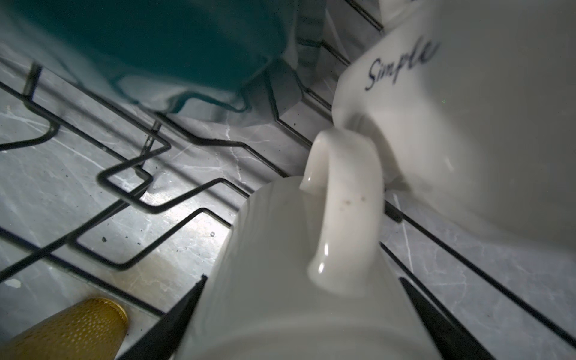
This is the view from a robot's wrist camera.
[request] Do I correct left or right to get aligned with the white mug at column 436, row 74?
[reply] right
